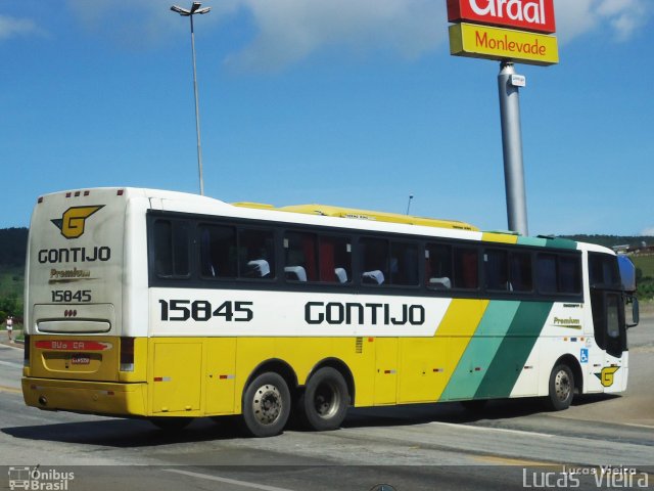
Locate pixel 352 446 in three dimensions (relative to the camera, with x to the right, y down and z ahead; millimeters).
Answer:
(335, 2690, 13836)

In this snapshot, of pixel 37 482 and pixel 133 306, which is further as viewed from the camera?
pixel 133 306

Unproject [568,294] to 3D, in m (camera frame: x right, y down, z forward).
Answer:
(5.03, 1.01, 21.50)

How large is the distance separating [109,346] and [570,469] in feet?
19.7

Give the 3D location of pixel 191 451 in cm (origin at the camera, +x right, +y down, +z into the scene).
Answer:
(-173, 264, 1323)

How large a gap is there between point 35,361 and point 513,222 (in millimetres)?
24007

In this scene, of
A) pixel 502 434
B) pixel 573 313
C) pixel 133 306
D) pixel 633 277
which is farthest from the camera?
pixel 633 277

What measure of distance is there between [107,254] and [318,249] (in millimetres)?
3694

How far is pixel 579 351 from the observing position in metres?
21.8

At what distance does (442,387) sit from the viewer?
59.9 feet

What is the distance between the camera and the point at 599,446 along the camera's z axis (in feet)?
48.5

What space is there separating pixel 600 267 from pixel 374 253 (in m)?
7.51

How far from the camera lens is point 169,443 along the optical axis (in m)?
14.2

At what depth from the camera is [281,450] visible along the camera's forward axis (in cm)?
1335

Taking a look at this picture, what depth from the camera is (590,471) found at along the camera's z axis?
11.8 m

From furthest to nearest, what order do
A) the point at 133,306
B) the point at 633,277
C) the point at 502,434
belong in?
the point at 633,277 > the point at 502,434 > the point at 133,306

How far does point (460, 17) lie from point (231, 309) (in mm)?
21663

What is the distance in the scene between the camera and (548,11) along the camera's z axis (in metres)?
36.3

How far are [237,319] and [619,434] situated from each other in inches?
274

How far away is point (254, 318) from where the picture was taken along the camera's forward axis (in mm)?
14930

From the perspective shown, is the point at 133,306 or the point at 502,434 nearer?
the point at 133,306

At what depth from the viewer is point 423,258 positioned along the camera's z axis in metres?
17.9

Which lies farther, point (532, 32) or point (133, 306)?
point (532, 32)
